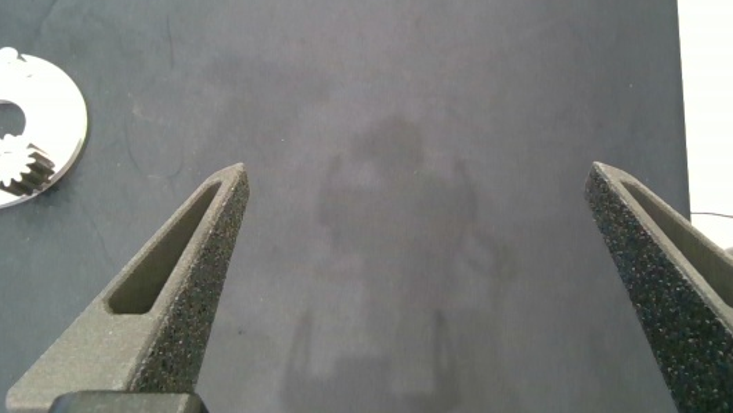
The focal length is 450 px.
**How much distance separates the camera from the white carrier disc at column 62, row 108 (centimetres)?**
37.8 cm

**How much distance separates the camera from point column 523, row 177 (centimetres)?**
38.6 cm

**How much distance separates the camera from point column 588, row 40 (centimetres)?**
42.7 cm

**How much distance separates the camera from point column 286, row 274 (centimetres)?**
35.6 cm

